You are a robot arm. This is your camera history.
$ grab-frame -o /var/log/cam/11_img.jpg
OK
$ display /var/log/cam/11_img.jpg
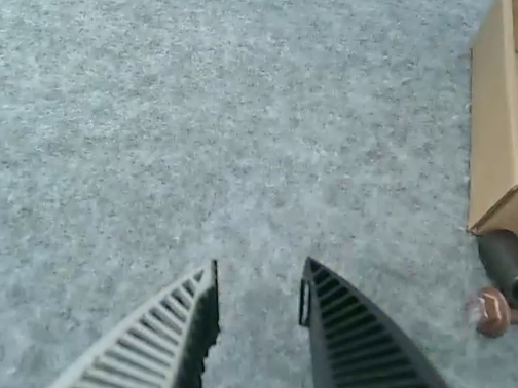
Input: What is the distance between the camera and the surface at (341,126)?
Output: 23.9 centimeters
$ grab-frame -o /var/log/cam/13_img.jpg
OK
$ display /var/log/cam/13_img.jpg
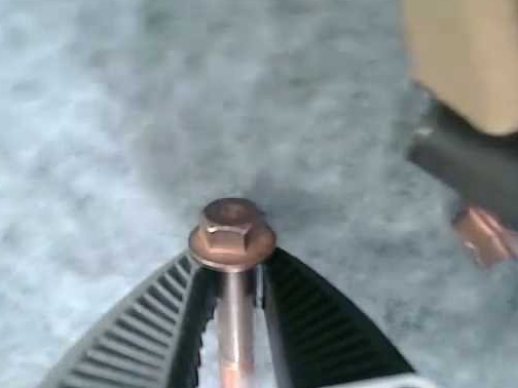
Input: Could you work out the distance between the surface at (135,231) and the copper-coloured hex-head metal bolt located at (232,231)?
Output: 3.3 centimeters
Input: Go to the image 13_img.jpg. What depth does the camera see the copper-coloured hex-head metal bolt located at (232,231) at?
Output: 10.7 centimeters
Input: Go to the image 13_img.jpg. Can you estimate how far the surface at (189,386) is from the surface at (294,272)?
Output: 3.5 centimeters
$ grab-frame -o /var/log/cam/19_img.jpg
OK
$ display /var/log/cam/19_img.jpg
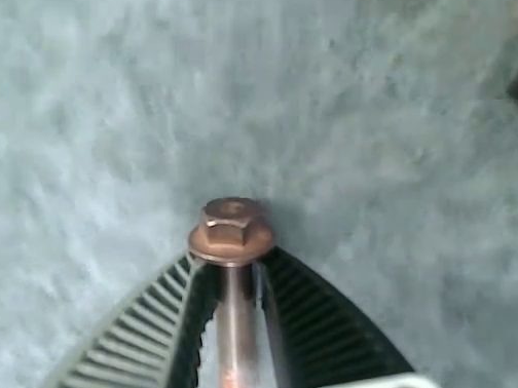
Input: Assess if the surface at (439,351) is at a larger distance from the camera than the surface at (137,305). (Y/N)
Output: Y
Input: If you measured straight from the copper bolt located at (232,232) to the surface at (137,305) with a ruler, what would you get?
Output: 2.5 centimeters
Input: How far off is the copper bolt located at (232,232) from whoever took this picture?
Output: 10.3 centimeters
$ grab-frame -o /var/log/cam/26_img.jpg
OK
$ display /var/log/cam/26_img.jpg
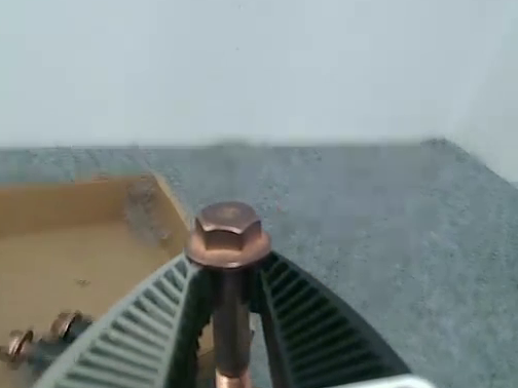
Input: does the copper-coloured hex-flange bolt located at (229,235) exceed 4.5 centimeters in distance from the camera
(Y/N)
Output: Y
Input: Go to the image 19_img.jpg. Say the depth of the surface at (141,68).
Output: 10.6 centimeters
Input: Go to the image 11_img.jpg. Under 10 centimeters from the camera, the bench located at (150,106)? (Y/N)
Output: N
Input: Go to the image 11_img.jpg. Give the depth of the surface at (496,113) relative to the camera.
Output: 22.9 centimeters
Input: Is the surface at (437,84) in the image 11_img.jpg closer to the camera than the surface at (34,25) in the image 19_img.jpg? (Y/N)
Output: N
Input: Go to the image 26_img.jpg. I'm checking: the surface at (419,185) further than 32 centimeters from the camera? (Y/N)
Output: Y
